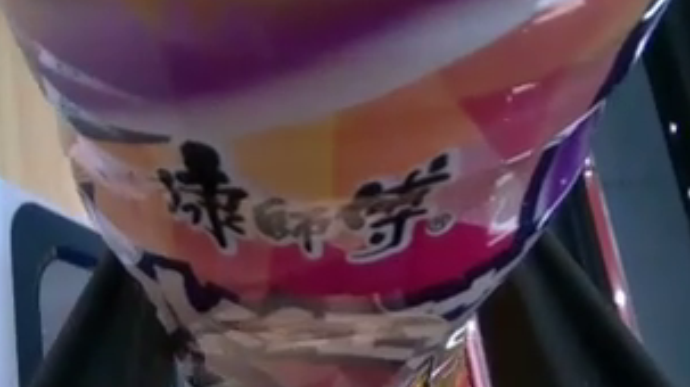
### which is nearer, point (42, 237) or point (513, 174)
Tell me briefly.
Looks like point (513, 174).

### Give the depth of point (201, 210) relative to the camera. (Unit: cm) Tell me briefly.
Estimated at 6.6cm.

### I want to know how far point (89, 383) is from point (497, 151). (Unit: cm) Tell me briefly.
~5.3cm

